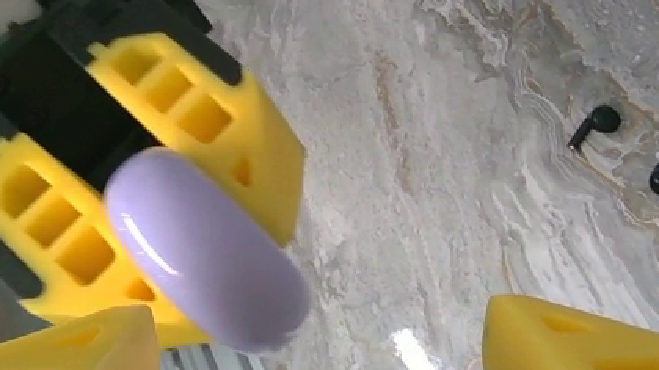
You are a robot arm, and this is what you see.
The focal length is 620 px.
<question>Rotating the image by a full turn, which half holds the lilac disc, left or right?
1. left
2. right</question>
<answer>1.</answer>
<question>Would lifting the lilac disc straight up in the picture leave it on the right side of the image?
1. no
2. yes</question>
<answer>1.</answer>
